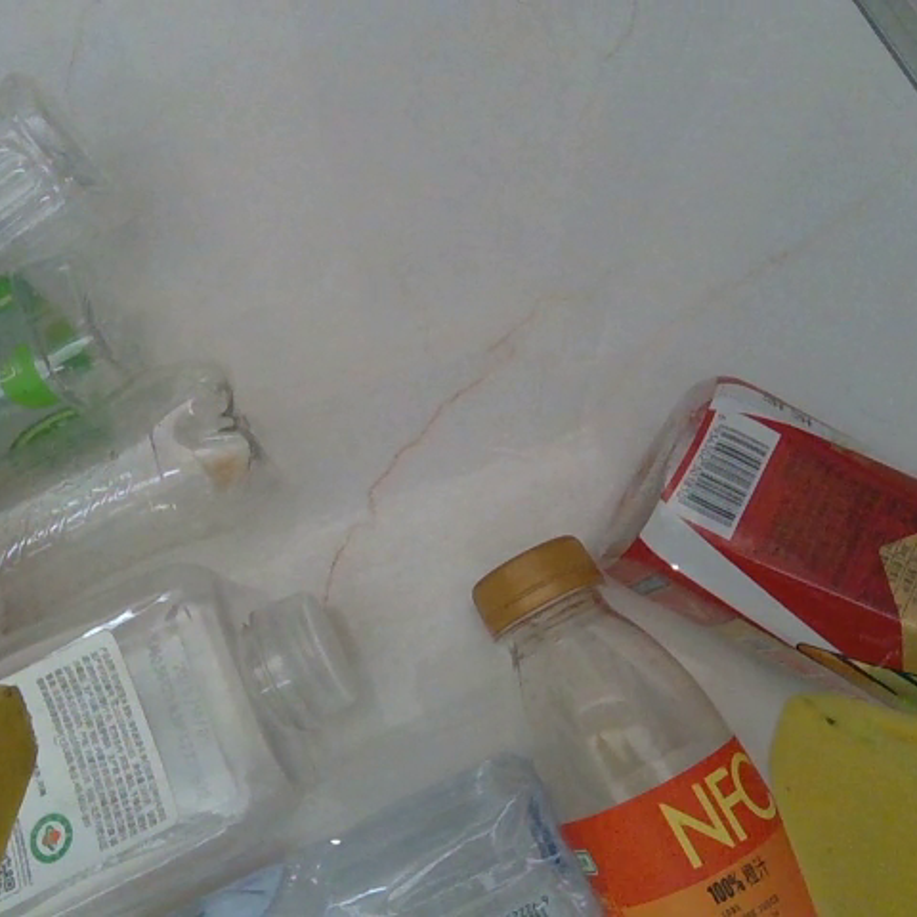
How do I reposition the tool tip sideways and up or down so it's aimed at the gold-capped bottle? Round it.
Right: 7 cm and down: 10 cm

Distance from the end of the fingers to the red carton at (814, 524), please. Round it.
16 cm

Along the line the hand is pointing, how far ahead of the fingertips does the gold-capped bottle lie? Round it.
8 cm

